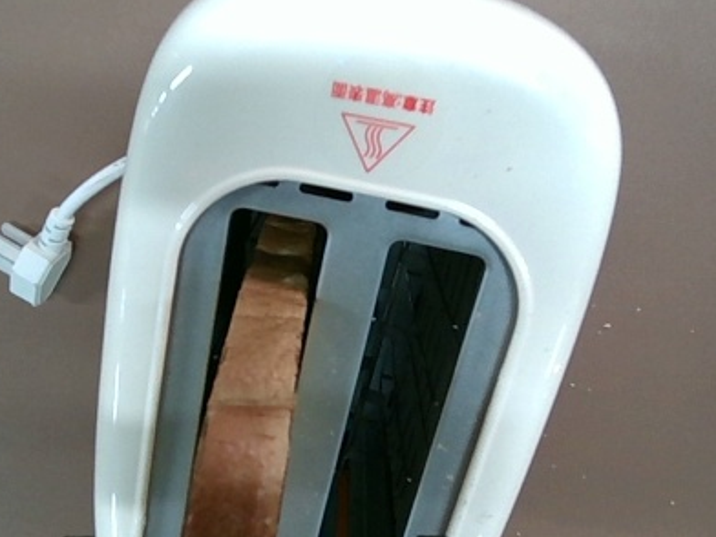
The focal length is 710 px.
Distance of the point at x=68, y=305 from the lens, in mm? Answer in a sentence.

Seen from the camera, the point at x=68, y=305 lies at a depth of 357 mm.

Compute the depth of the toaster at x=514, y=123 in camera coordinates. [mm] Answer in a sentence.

The camera is separated from the toaster at x=514, y=123 by 167 mm.

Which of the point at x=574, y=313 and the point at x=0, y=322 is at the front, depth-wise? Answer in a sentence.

In the depth comparison of the point at x=574, y=313 and the point at x=0, y=322, the closer one is the point at x=574, y=313.

